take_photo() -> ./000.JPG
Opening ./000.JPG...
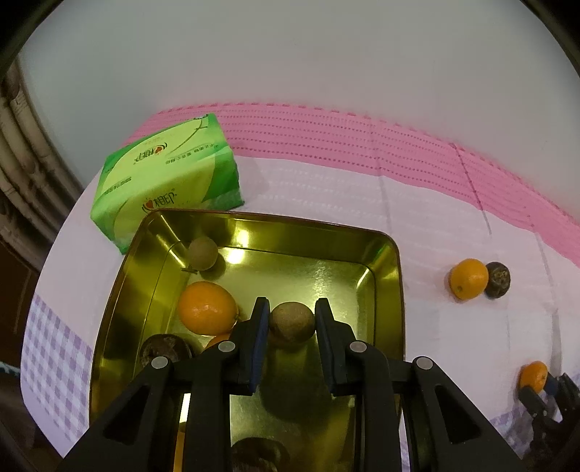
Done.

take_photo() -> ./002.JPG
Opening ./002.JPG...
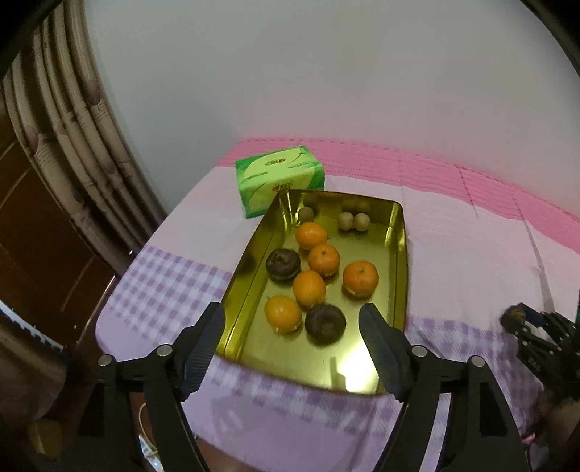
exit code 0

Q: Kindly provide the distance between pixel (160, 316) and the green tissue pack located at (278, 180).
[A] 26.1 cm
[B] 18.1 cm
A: A
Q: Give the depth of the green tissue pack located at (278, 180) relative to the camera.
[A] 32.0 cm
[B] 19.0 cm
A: A
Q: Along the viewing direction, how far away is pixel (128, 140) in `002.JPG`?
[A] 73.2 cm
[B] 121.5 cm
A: A
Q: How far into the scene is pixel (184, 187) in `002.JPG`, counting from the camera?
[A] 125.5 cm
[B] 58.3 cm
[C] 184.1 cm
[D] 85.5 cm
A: D
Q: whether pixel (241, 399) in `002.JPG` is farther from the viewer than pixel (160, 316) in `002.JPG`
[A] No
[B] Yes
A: A
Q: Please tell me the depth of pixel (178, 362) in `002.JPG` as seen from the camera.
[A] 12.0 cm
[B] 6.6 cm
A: B
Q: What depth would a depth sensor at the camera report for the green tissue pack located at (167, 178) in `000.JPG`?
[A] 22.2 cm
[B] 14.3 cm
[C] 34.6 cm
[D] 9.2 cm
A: B
